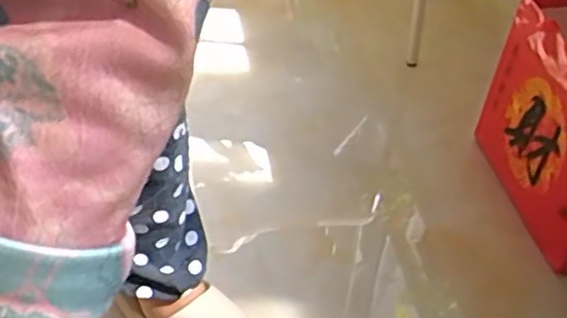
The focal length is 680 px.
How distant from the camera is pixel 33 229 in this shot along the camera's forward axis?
19.8 centimetres

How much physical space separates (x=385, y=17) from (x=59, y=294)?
4.868 ft

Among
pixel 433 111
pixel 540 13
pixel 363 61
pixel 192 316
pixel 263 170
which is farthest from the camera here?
pixel 363 61

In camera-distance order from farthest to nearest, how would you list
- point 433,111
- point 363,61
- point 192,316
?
point 363,61 > point 433,111 > point 192,316

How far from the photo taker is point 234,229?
917 millimetres

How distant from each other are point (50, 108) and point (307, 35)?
160.4cm

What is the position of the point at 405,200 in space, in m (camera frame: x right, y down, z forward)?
(0.384, 0.133, 2.163)

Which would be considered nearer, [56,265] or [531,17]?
[56,265]

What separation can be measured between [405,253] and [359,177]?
51.7cm

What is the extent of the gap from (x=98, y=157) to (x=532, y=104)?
759 mm

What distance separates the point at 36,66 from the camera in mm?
190

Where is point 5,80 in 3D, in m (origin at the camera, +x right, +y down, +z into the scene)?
(-0.080, -0.023, 0.191)

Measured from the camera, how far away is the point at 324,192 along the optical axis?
5.384 ft

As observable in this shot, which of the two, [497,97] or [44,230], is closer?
[44,230]

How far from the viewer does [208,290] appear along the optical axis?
0.757m

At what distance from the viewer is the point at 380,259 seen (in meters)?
2.708

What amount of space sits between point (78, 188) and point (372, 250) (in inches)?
103.32

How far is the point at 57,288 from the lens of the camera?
0.201m

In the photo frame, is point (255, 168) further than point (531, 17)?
Yes

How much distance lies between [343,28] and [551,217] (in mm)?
970

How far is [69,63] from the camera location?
0.629 feet

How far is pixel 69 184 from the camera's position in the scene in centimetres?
20.0

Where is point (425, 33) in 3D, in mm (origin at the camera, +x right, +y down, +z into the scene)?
(241, -214, 1176)
